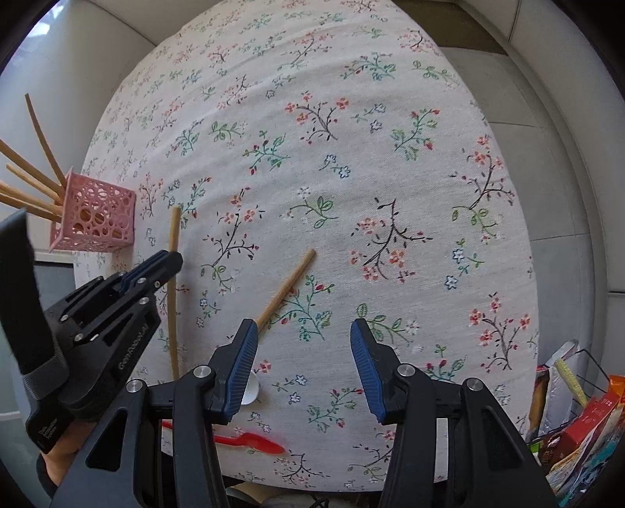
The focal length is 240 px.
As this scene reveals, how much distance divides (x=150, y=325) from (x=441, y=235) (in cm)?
19.1

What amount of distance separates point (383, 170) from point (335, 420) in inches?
7.49

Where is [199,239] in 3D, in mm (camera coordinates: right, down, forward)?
(-94, -22, 200)

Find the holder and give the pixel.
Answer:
(98,219)

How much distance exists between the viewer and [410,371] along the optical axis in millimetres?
74

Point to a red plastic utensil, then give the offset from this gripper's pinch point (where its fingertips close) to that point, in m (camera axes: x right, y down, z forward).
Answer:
[254,442], offset (-0.048, 0.127, 0.043)

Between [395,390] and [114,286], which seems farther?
[114,286]

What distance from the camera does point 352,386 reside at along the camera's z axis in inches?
6.11

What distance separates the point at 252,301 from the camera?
181 millimetres

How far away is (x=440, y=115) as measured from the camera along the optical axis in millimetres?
137

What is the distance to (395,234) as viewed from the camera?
0.150 m

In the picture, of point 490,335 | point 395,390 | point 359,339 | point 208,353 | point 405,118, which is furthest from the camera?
point 208,353

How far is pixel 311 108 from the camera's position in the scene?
0.561ft

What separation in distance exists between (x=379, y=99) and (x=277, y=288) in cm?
17.1

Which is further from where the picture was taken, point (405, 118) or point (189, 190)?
point (189, 190)

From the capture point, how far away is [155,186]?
225 millimetres

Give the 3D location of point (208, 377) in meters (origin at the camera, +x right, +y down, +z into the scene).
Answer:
(-0.034, 0.040, 0.073)

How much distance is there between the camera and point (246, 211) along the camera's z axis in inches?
7.30

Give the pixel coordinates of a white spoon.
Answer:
(250, 389)

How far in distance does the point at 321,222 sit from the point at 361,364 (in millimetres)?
102
